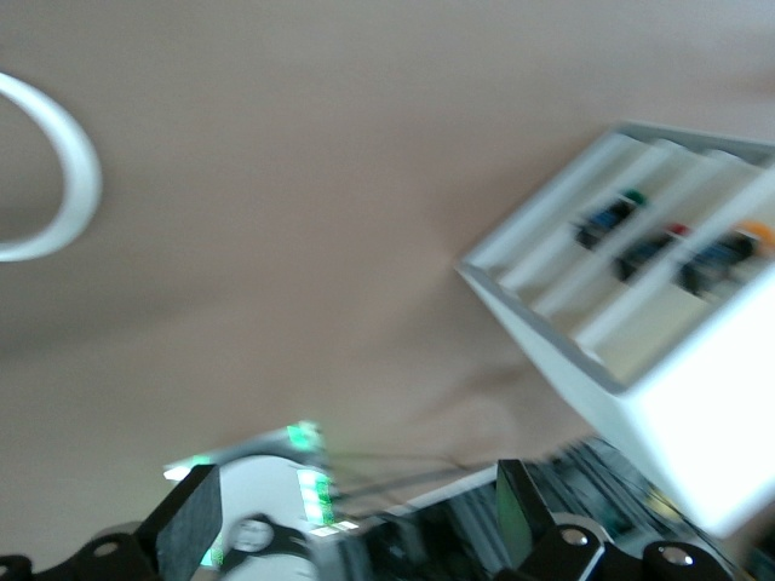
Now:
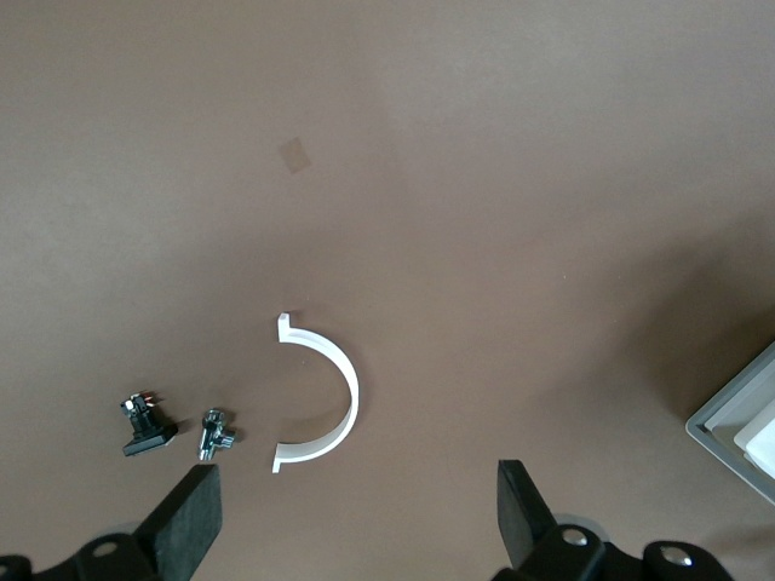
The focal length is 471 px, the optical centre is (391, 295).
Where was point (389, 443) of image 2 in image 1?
[132, 255]
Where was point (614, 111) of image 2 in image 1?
out of view
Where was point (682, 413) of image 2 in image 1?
[454, 249]
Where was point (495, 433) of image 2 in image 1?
[265, 255]
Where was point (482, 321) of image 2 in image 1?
[253, 111]
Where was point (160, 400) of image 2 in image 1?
out of view
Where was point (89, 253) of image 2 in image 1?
out of view
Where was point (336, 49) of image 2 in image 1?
out of view
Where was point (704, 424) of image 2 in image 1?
[471, 262]
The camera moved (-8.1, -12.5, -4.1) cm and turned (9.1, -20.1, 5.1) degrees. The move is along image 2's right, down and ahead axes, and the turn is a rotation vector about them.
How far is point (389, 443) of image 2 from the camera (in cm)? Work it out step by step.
Match in image 1: (132, 255)
Lens distortion: small
Corrected for the turn = (132, 255) rotated by (-9.1, 20.1, -5.1) degrees = (320, 345)
Shift in y = 345 − 443 = -98 px
Pixels from centre = 345 − 295 = 50 px
Depth = (focal length × move down − pixels from centre × move ahead) / shift = (471 × (-12.5) − 50 × (-4.1)) / (-98) = (-5887.5 − (-205)) / (-98) = -5682.5 / (-98) = 58.0 cm
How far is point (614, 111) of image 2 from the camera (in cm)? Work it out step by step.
Match in image 1: out of view, so can't triangulate
Depth by eye ≈ 46.8 cm
